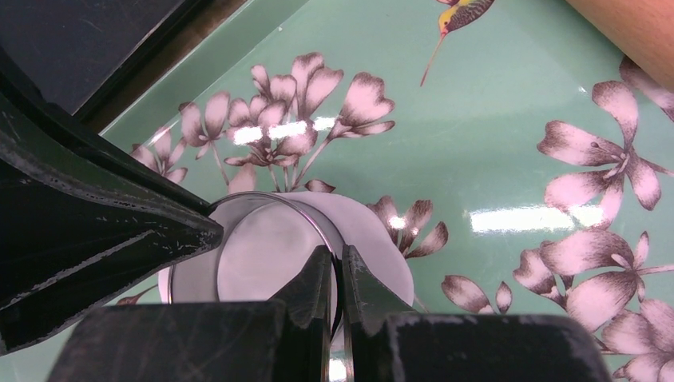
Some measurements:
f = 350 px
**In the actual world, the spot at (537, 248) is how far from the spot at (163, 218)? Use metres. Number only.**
0.154

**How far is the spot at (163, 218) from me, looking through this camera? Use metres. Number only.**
0.127

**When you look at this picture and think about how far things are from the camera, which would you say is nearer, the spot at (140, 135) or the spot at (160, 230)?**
spot at (160, 230)

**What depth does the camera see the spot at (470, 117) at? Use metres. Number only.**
0.161

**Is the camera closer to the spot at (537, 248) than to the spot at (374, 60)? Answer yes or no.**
Yes

